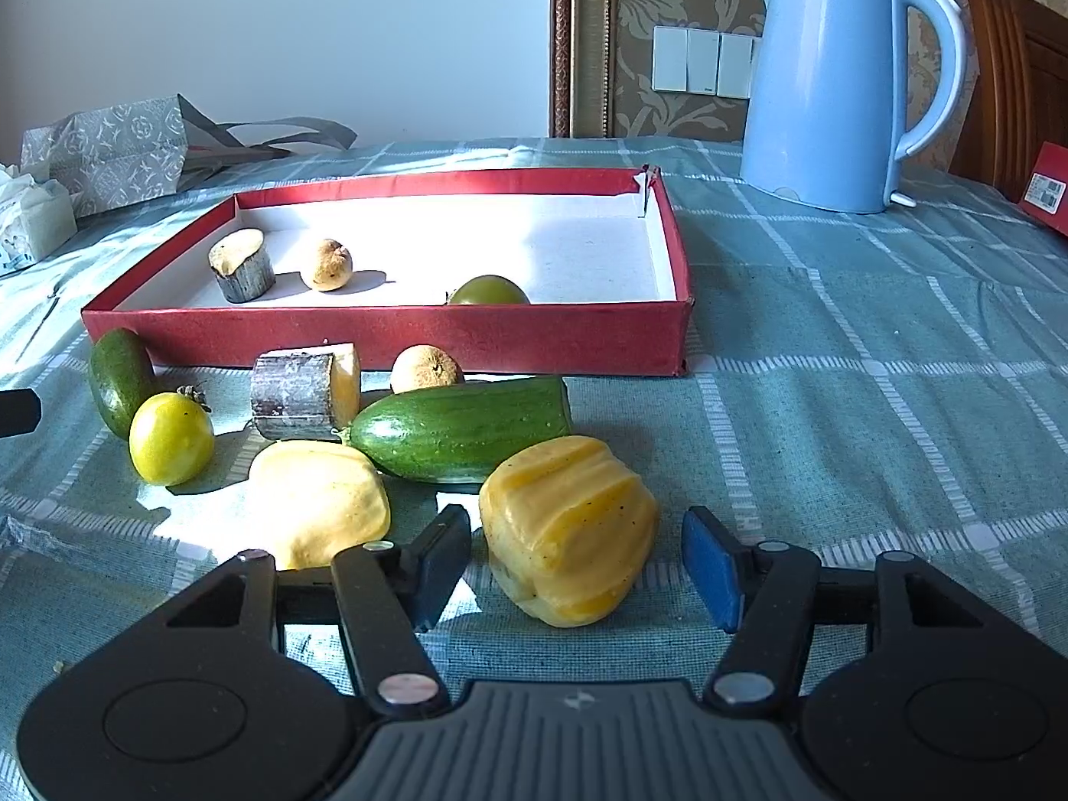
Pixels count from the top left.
Someone told to hand over the right one of the blue kettle and the green tomato at (x=171, y=428), as seen in this photo, gives the blue kettle. Was that wrong?
=> no
Of right or left, which half of the picture contains the blue kettle?
=> right
After a horizontal flip of the picture, which one should I tell a viewer is the rightmost, the green tomato at (x=171, y=428) or the yellow fruit chunk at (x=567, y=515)?
=> the green tomato
